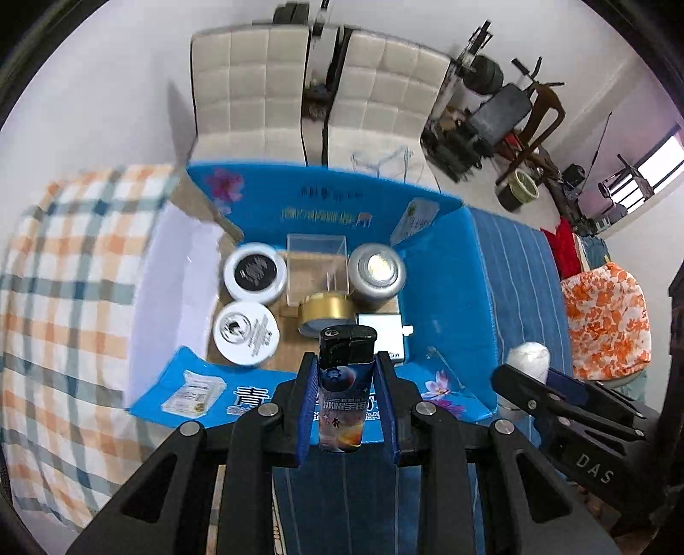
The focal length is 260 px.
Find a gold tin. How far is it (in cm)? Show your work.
Position in the image: (327, 314)
Opposite edges: (300, 322), (351, 301)
Size in pixels = sqrt((351 - 300)**2 + (322 - 301)**2) = 55 px
Actual size ~ 5.6 cm
Distance from the camera = focal length * actual size / size in pixels = 260 * 5.6 / 55 = 26.5 cm
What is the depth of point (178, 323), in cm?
23.9
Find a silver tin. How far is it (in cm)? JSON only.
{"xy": [376, 273], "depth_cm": 28.0}
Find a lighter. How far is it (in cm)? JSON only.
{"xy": [344, 391], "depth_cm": 10.8}
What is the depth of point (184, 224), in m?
0.236
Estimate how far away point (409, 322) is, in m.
0.318
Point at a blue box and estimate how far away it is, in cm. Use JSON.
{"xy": [445, 273], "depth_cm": 28.9}
